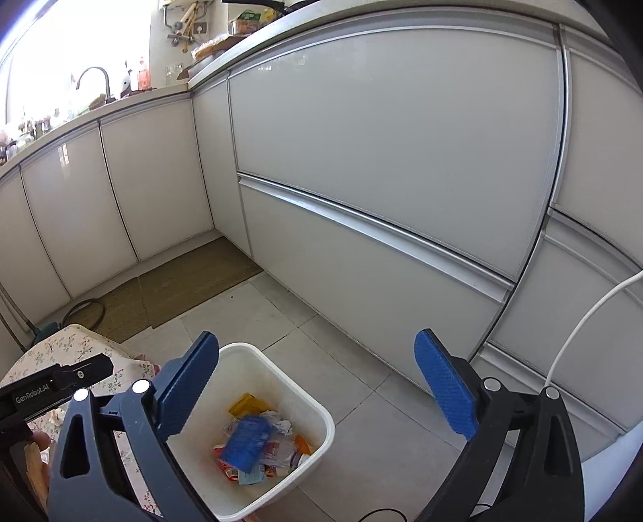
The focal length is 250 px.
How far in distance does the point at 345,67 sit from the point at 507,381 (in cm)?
54.4

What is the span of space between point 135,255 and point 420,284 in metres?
1.077

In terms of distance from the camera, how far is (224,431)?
390 millimetres

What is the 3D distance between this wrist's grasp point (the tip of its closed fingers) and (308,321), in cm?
63.0

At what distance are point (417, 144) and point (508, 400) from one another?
0.978ft

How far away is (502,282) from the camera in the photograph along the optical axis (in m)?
0.247

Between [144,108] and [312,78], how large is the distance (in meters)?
0.767

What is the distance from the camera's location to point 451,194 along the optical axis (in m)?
0.263

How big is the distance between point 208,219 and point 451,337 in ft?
3.494

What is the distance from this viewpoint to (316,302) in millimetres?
638

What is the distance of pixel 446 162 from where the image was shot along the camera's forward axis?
0.249 meters

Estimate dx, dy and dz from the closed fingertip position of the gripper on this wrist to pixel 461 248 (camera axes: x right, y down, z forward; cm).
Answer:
(18.6, -5.8, 15.2)

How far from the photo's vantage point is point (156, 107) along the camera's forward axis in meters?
0.656

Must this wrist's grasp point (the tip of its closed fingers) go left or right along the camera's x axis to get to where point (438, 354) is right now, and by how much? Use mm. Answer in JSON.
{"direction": "right", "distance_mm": 47}

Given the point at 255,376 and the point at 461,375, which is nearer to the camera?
the point at 461,375

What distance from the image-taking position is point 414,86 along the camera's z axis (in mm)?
227

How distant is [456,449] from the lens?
1.260ft

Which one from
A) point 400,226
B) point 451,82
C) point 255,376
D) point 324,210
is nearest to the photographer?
point 451,82

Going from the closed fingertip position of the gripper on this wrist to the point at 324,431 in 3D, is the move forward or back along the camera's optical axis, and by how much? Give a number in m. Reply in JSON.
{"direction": "forward", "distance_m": 0.149}

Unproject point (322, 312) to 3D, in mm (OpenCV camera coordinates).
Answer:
(16, 121, 635)

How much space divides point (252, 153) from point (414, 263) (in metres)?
0.474

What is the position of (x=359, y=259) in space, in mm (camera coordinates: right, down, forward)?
(77, -10, 443)

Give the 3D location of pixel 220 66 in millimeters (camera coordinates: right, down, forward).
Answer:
(-260, -539, 472)

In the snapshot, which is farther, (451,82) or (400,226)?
(400,226)

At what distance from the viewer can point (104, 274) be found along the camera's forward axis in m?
0.781

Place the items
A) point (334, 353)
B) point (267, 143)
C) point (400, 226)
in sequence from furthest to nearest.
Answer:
1. point (334, 353)
2. point (267, 143)
3. point (400, 226)

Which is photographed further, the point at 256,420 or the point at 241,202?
the point at 241,202
